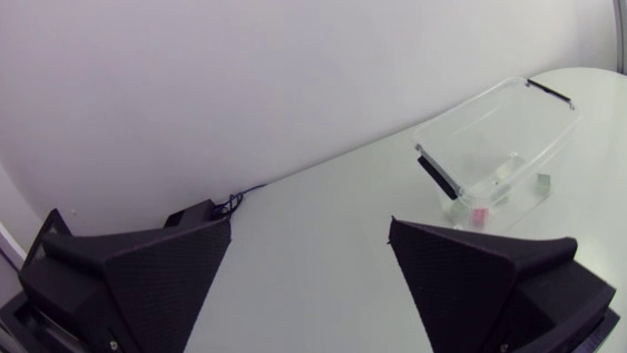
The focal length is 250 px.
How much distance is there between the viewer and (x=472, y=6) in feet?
1.507

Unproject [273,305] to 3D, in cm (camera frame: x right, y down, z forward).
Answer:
(-8.1, 26.7, 46.8)

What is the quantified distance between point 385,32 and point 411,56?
0.094 metres

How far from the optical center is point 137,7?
432 mm

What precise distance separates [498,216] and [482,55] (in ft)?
1.603

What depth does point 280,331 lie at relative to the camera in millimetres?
416

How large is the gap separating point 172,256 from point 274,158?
705mm

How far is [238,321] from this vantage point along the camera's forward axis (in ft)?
1.535

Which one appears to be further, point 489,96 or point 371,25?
point 371,25

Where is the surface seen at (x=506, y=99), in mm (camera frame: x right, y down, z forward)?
(360, -135, 353)

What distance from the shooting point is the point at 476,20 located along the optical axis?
485 mm

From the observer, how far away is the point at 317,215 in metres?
0.612

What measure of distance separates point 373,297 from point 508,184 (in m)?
0.284

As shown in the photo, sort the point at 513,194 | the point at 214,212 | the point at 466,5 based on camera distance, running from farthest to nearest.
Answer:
the point at 214,212 > the point at 466,5 > the point at 513,194

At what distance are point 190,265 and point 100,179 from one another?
44.58 inches

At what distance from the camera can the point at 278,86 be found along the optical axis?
0.615m

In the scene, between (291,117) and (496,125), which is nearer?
(496,125)

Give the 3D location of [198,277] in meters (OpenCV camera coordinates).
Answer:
(-0.039, 0.036, 0.076)

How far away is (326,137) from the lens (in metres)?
0.717

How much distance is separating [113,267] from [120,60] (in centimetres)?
79.1

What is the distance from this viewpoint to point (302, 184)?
0.738 metres

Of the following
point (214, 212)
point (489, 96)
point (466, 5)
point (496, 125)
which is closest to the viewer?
point (489, 96)
